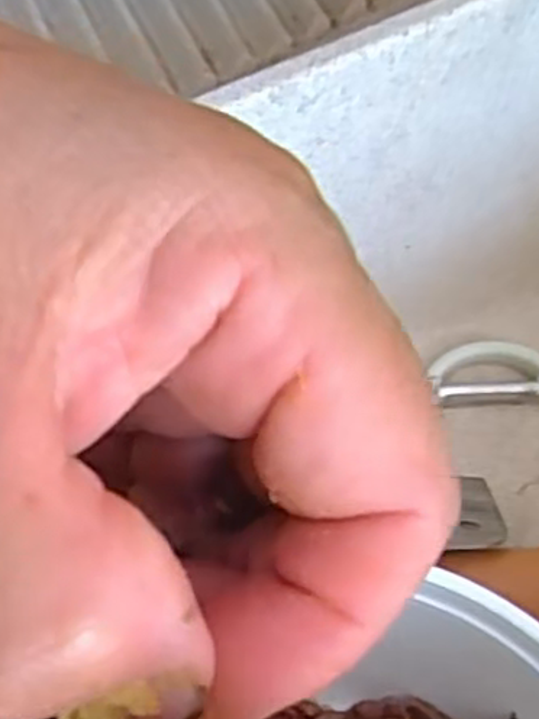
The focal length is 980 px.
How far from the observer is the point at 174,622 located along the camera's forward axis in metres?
0.099

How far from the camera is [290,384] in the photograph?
106 millimetres

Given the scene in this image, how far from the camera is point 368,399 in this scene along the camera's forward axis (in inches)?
4.20

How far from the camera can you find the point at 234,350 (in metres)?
0.106

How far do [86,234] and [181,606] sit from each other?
0.039 m

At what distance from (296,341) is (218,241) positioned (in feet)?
0.043

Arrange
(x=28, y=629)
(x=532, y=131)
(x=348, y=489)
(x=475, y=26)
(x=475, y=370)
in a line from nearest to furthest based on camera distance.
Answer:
(x=28, y=629) < (x=348, y=489) < (x=475, y=26) < (x=532, y=131) < (x=475, y=370)

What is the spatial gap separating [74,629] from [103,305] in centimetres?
3.3

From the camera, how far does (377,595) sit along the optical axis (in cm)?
11.1

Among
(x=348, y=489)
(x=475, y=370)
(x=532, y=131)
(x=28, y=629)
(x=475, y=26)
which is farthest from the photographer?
(x=475, y=370)

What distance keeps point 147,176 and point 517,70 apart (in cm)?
30.3

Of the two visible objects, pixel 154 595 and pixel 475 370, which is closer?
pixel 154 595

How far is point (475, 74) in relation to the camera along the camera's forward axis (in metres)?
0.367

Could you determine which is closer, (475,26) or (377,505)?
(377,505)

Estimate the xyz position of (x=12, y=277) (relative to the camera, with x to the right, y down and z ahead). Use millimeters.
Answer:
(-25, -8, 98)

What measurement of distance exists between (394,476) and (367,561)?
0.011 metres

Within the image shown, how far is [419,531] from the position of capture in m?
0.110

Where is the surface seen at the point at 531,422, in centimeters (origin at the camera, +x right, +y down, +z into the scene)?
(12.6, 3.0, 46.3)

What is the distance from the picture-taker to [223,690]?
112mm

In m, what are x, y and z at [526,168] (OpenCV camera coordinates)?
(0.110, -0.081, 0.421)

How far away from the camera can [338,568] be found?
0.365 ft

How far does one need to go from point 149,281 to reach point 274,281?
0.013 m

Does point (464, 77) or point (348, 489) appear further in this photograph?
point (464, 77)
